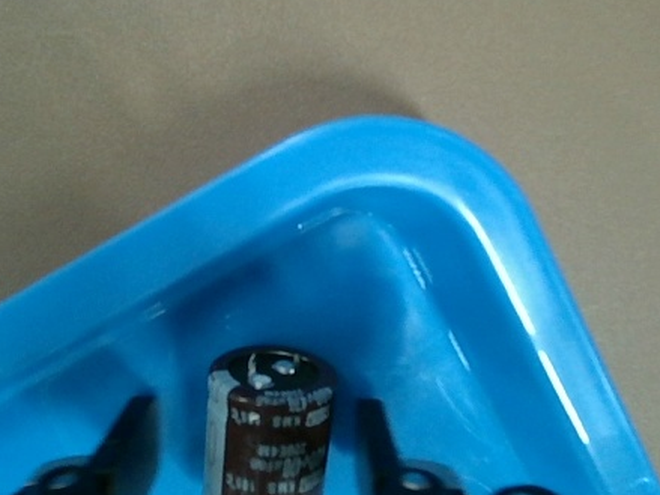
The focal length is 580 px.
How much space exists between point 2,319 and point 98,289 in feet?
0.067

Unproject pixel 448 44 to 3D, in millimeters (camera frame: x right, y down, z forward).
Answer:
(28, -49, 140)

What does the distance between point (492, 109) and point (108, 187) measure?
0.096m

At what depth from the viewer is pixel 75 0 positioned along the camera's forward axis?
5.06 inches

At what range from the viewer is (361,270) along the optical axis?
0.489 feet

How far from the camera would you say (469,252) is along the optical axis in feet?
0.403

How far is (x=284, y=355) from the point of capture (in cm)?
14.4

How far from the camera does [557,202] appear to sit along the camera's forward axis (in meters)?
0.152

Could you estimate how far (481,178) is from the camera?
0.380 feet

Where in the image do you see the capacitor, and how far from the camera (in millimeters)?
(268, 477), 127 millimeters

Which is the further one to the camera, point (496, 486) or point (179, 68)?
point (496, 486)

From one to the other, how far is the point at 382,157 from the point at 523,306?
4.3 centimetres

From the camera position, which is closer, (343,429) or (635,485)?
(635,485)

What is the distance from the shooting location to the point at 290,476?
0.421 feet

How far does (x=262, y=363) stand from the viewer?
5.46 inches

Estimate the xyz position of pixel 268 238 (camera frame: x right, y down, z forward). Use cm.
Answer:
(-1.5, -0.2, 14.4)

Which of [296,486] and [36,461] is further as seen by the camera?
[36,461]

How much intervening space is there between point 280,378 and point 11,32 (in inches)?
3.99
